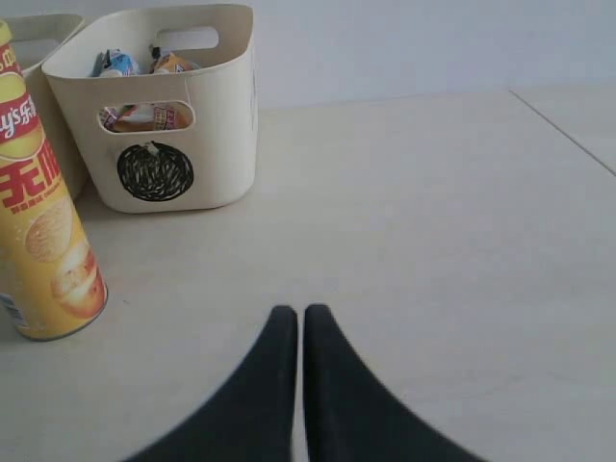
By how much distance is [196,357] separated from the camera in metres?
0.327

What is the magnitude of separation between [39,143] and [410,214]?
308 millimetres

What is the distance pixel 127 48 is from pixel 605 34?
0.629 meters

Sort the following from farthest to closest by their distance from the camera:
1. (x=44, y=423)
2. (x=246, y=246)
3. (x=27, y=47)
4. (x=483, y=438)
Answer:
(x=27, y=47), (x=246, y=246), (x=44, y=423), (x=483, y=438)

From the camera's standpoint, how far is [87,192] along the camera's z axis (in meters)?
0.509

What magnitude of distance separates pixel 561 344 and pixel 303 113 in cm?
43.9

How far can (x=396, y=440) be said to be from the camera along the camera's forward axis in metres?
0.064

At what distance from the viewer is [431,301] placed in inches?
14.05

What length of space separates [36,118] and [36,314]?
0.442 feet

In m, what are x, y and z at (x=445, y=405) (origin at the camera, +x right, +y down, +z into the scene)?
(0.083, 0.117, 0.288)

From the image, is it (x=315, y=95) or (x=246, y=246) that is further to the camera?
(x=315, y=95)

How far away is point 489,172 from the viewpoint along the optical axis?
503 mm

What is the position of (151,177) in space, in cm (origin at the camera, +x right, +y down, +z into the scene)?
(-14.3, -3.1, 43.8)

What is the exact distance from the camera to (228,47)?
0.591 meters

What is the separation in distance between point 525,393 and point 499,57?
50.5 centimetres

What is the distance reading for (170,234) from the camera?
0.443 m

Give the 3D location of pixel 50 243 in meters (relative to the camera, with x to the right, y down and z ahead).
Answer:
(-0.168, 0.021, 0.314)

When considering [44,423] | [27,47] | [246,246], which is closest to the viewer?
[44,423]

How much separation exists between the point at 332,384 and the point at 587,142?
574 mm

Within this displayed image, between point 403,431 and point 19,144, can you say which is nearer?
point 403,431

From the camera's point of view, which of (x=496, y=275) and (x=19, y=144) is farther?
(x=496, y=275)

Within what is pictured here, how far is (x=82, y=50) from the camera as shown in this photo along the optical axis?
48.7 cm

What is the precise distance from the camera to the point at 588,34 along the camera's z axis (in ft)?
2.131
